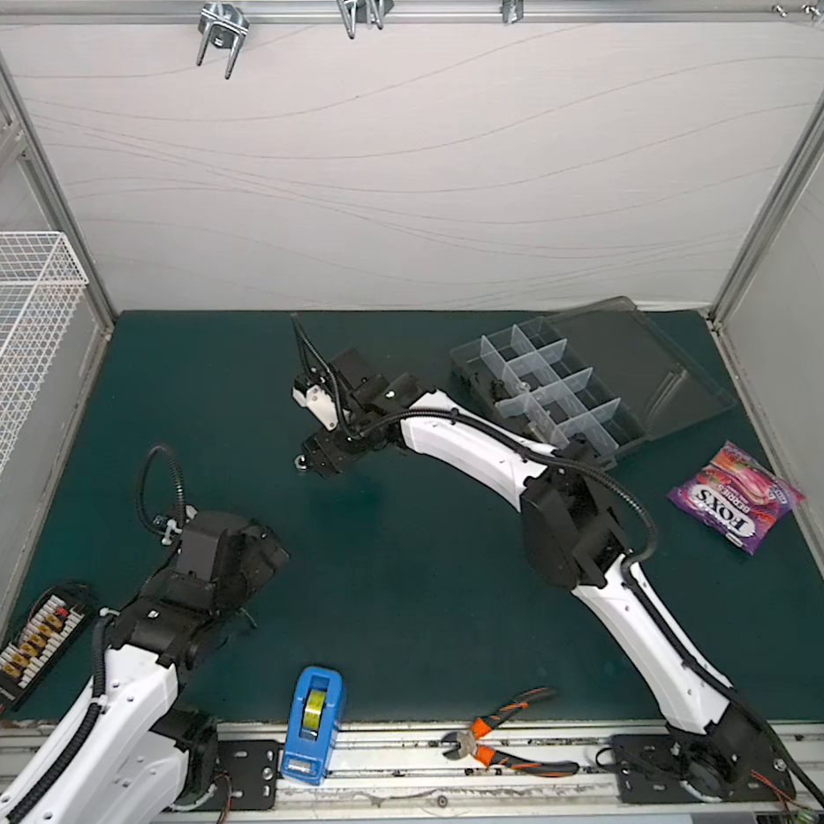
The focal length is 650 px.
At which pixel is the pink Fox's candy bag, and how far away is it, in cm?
(739, 498), 96.6 cm
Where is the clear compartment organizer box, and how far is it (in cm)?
(606, 377), 109.9 cm
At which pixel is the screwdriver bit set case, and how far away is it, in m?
(57, 611), 0.865 m
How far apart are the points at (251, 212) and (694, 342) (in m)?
0.847
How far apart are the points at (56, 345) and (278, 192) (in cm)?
46.1
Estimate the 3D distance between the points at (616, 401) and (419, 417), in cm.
45.5
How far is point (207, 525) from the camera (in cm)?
65.2
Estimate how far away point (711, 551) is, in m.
0.933
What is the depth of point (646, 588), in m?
0.662
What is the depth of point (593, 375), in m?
1.105
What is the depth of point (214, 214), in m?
1.097
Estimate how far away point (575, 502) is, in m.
0.679
